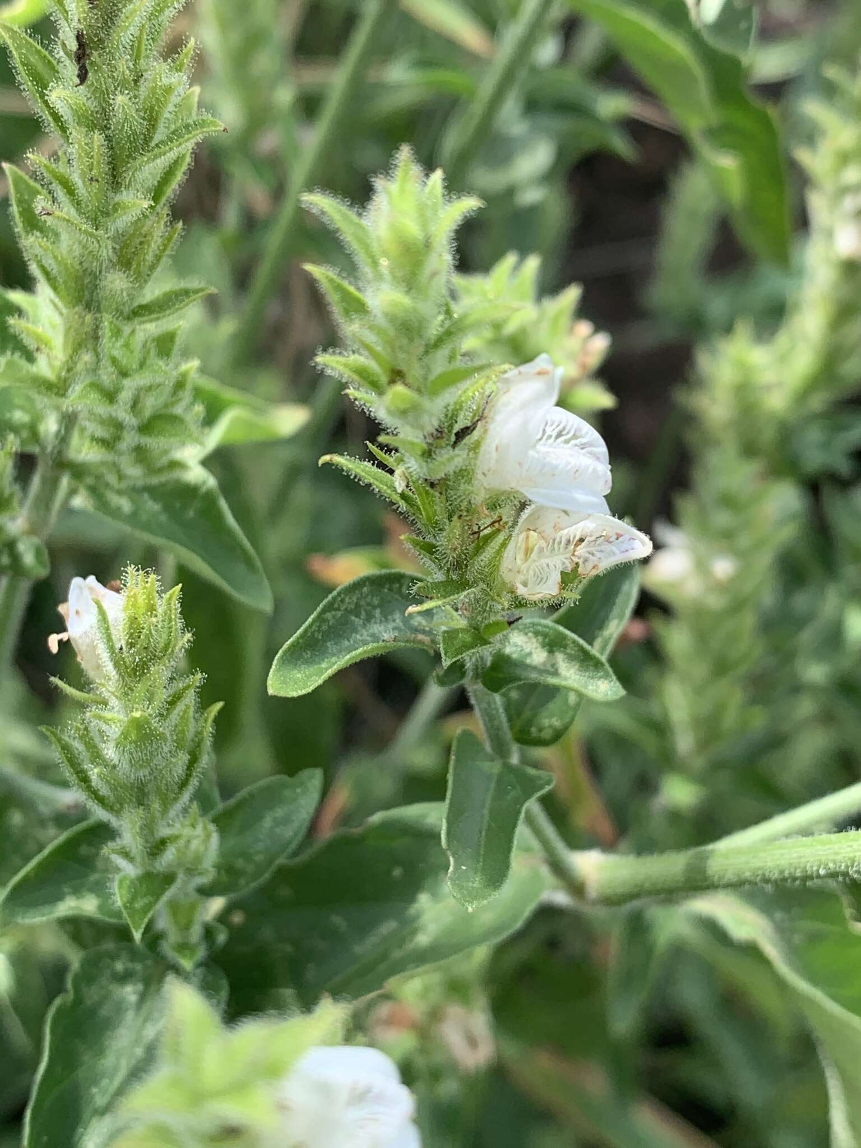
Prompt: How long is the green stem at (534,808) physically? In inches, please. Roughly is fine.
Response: 1 in

